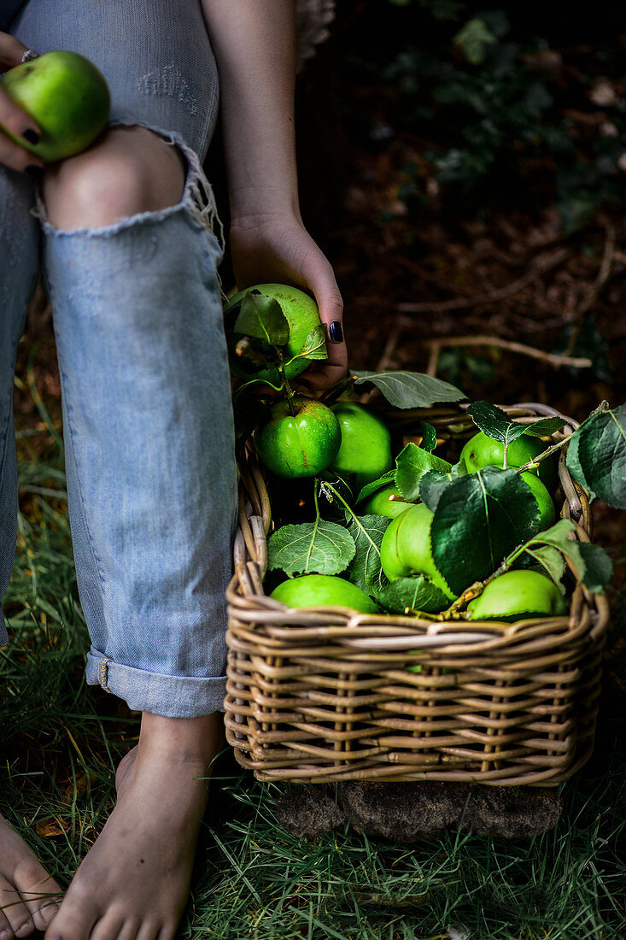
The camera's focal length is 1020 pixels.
Weighing the wicker basket against the apple in hand at pixel (295, 320) for camera distance, the nearer is the wicker basket.
The camera is separated from the green apple at pixel (324, 593) by 0.79 metres.
The true width of the apple in hand at pixel (295, 320) is 0.09 metres.
The estimated width of the wicker basket is 0.27 metres.
At full length, the green apple at pixel (324, 593) measures close to 0.08 metres.
